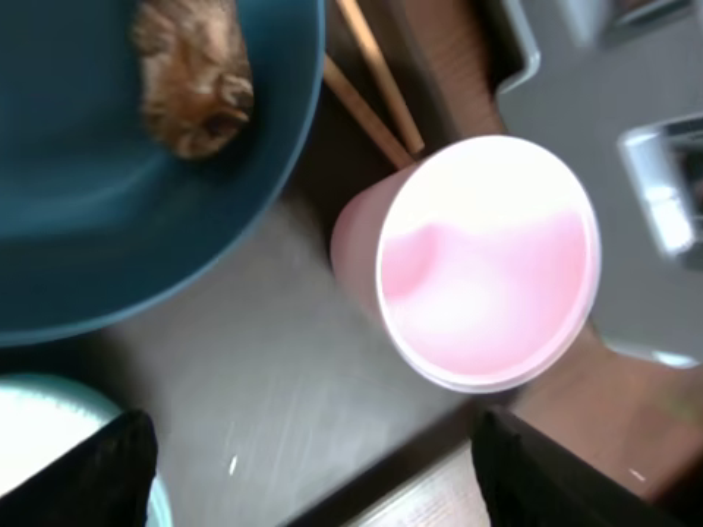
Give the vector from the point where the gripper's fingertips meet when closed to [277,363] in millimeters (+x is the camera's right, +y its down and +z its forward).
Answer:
(-25, 11, 118)

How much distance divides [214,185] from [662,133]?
171mm

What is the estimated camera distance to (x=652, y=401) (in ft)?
0.959

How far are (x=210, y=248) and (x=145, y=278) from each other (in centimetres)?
2.5

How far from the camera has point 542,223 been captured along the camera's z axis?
161 mm

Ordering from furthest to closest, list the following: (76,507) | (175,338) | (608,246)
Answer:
(608,246), (175,338), (76,507)

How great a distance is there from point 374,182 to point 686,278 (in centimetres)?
13.6

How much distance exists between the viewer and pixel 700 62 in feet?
0.520

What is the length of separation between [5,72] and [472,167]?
0.569 feet

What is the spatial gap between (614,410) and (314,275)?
0.198 metres

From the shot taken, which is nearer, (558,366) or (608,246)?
(608,246)

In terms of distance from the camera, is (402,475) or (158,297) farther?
(402,475)

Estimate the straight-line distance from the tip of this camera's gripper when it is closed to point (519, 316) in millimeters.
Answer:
94

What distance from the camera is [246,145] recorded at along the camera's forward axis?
0.178m

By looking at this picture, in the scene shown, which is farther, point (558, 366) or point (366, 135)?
point (558, 366)

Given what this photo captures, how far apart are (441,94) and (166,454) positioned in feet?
0.671

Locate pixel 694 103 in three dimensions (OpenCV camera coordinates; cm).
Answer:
(11.4, -5.3, 16.6)

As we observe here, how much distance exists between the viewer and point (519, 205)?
16.5 cm

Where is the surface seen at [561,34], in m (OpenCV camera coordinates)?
(0.081, -0.089, 0.190)

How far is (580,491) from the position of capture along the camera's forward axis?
0.065m

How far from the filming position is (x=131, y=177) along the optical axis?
7.32 inches

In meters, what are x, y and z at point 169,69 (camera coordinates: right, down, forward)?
(-0.067, -0.071, 0.169)

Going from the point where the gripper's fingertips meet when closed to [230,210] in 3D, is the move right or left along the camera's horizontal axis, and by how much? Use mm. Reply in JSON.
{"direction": "left", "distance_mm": 35}

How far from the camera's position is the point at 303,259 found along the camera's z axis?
213 mm

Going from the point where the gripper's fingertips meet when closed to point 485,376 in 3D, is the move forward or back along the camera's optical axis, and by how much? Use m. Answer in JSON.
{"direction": "forward", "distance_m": 0.051}

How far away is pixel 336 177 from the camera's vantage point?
214 millimetres

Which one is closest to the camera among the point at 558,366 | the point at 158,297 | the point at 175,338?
the point at 158,297
